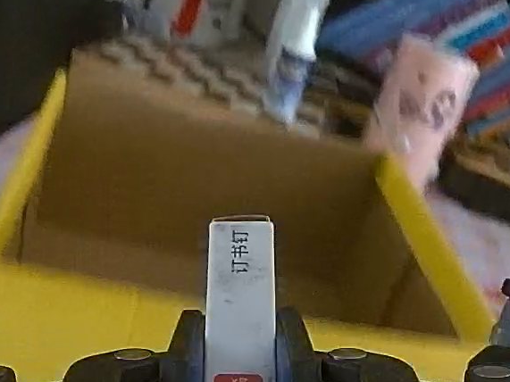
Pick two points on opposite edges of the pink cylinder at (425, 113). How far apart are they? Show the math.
True size ~ 8.9 cm
Opposite edges: (379, 94), (457, 127)
Apparent size = sqrt((457 - 379)**2 + (127 - 94)**2) = 85 px
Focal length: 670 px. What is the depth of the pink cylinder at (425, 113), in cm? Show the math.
Depth = focal length * true size / apparent size = 670 * 8.9 / 85 = 70.2 cm
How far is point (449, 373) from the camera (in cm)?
28.2
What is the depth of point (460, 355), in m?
0.278
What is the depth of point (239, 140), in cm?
45.4
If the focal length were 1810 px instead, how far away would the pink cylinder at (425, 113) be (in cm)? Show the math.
Depth = focal length * true size / apparent size = 1810 * 8.9 / 85 = 189.5 cm
